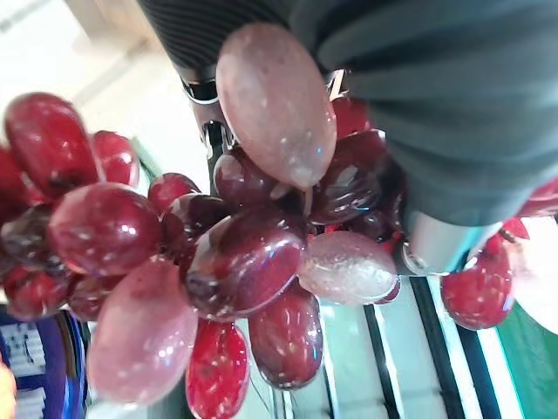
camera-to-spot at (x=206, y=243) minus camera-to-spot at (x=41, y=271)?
Roughly -0.020 metres.
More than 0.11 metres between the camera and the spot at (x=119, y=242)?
No.
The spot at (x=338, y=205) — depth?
Roughly 0.077 metres.
